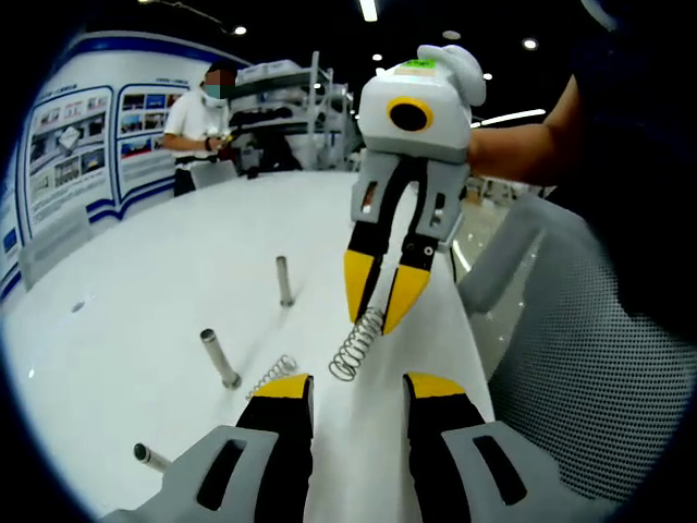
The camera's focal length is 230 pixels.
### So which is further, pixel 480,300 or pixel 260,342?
pixel 480,300

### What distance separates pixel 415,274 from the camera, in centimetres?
13.8

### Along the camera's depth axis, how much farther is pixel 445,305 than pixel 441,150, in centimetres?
13.3

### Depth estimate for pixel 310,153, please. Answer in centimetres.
203.0

